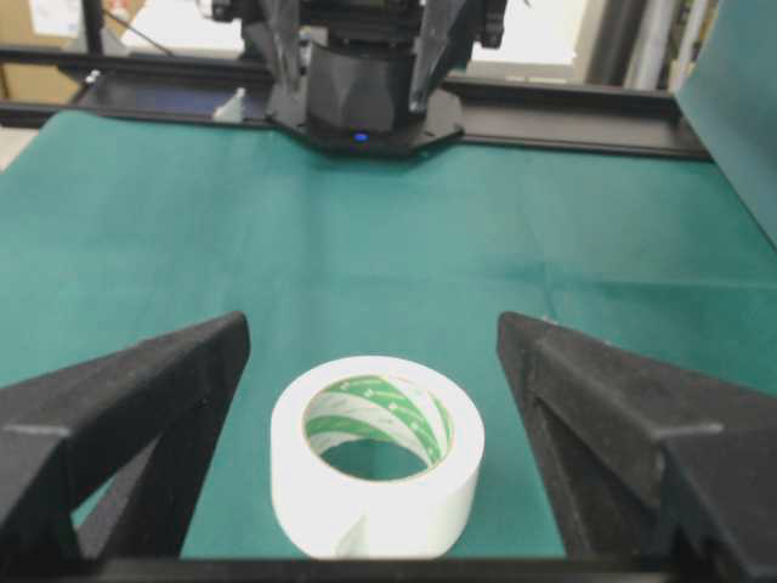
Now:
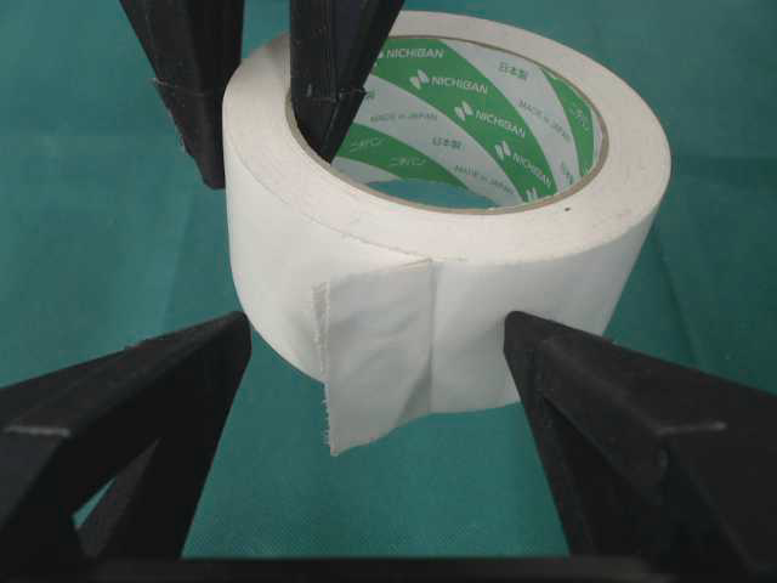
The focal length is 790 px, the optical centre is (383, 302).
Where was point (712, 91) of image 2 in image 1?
[611, 236]
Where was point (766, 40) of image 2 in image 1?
[653, 205]
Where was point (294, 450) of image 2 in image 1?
hidden
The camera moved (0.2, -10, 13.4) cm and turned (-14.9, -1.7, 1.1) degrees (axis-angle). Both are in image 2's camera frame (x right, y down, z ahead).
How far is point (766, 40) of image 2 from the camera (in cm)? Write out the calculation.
In image 1: (653, 205)
Lens distortion: small
With the camera's turn undone = (653, 205) rotated by (14.9, 1.7, -1.1) degrees = (696, -24)
Disparity in x = 696 - 766 = -70 px
Pixels from centre = 696 - 383 = 313 px
Depth = (focal length * move right - pixels from centre * move ahead) / disparity = (790 * 0.2 - 313 * 13.4) / (-70) = (158 - 4194.2) / (-70) = -4036.2 / (-70) = 57.7 cm
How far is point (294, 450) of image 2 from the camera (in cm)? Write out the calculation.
In image 1: hidden, so can't triangulate
Depth ~ 34.0 cm
